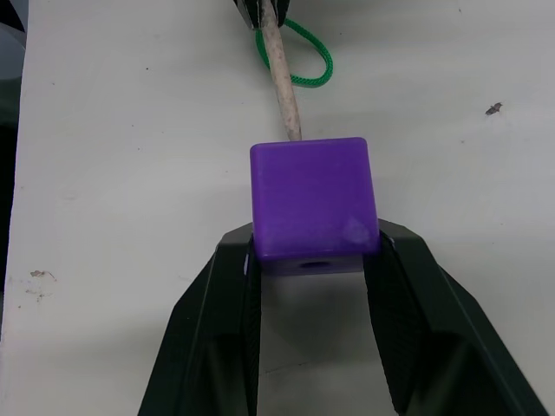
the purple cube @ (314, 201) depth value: 0.078 m
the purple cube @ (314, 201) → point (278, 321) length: 0.035 m
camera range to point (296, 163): 0.081 m
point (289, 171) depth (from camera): 0.081 m
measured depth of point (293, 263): 0.079 m
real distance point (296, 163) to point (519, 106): 0.089 m
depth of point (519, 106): 0.115 m
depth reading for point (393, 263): 0.070 m
